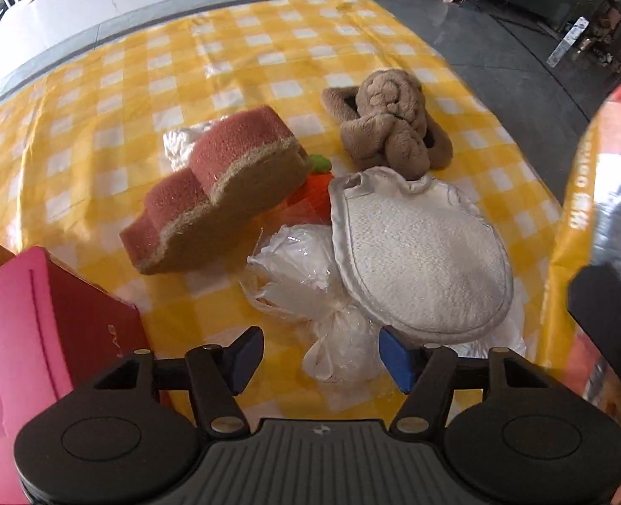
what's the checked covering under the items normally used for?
covering and protecting a table
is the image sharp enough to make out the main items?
Yes, it's a little soft but the main items are easy to make out.
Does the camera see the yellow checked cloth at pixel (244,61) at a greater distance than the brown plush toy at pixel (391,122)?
Yes.
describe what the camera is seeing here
A black gripper is over a yellow and white checked tablecloth holding a brown plush toy, a reddish-brown and tan spongy object, a white oval fabric pad and some clear plastic, with a pink box at the left and a shiny package at the right.
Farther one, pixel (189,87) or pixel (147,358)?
Pixel (189,87).
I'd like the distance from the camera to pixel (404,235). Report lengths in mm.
169 mm.
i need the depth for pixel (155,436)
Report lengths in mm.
52 mm.
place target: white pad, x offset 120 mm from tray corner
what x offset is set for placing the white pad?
The x offset is 120 mm from the tray corner.
